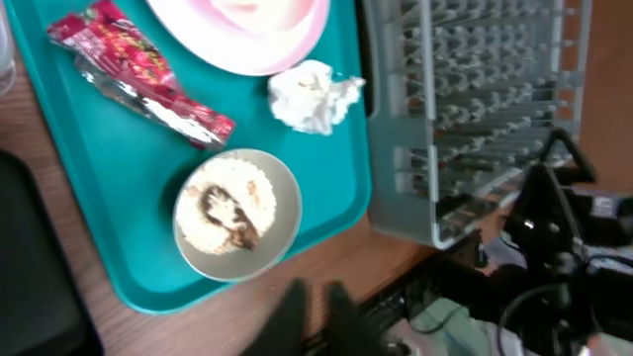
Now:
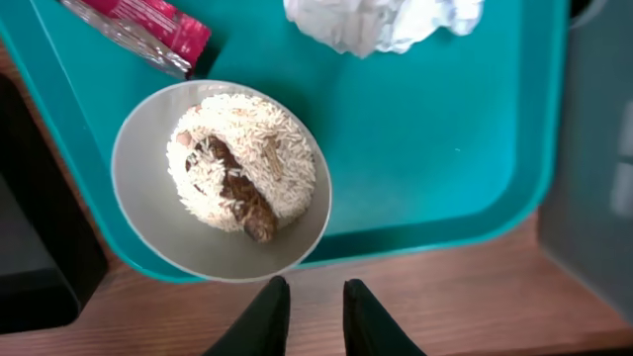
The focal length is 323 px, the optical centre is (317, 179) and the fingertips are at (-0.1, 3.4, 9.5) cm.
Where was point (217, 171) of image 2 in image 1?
[230, 206]
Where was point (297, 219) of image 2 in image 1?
[267, 231]
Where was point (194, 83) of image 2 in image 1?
[227, 151]
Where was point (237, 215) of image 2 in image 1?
[242, 231]
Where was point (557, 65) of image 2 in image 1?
[366, 136]
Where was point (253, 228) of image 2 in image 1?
[250, 240]
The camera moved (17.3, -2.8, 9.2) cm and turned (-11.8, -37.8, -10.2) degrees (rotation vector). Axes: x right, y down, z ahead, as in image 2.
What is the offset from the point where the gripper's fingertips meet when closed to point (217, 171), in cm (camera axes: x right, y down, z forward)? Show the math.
In image 1: (230, 206)
Lens distortion: small
With the camera's turn undone = (230, 206) rotated by (11.8, 37.8, 10.2) degrees = (455, 140)
Shift in x = 455 − 217 = 238 px
Pixels from centre = 455 − 317 = 138 px
Depth = (focal length × move right − pixels from centre × move ahead) ÷ shift = (323 × 17.3 − 138 × 9.2) ÷ 238 = (5587.9 − 1269.6) ÷ 238 = 4318.3 ÷ 238 = 18.1 cm
Right of the camera = (x − centre x) × depth ÷ focal length = (217 − 317) × 18.1 ÷ 323 = -5.6 cm
Down from the camera = (y − centre y) × depth ÷ focal length = (171 − 179) × 18.1 ÷ 323 = -0.4 cm
Offset = (right, down, depth) − fingertips = (-5.6, -0.4, 18.1) − (-0.1, 3.4, 9.5) = (-5.5, -3.8, 8.6) cm
Would the fingertips close on that exact spot? no
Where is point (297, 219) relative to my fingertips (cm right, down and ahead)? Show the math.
In image 1: (267, 231)
Lens distortion: small
With the camera's turn undone = (267, 231) rotated by (11.8, 37.8, 10.2) degrees = (491, 174)
Shift in x = 491 − 297 = 194 px
Pixels from centre = 491 − 317 = 174 px
Depth = (focal length × move right − pixels from centre × move ahead) ÷ shift = (323 × 17.3 − 174 × 9.2) ÷ 194 = (5587.9 − 1600.8) ÷ 194 = 3987.1 ÷ 194 = 20.6 cm
Right of the camera = (x − centre x) × depth ÷ focal length = (297 − 317) × 20.6 ÷ 323 = -1.3 cm
Down from the camera = (y − centre y) × depth ÷ focal length = (219 − 179) × 20.6 ÷ 323 = 2.6 cm
Offset = (right, down, depth) − fingertips = (-1.3, 2.6, 20.6) − (-0.1, 3.4, 9.5) = (-1.2, -0.8, 11.1) cm
Would the fingertips close on that exact spot? no
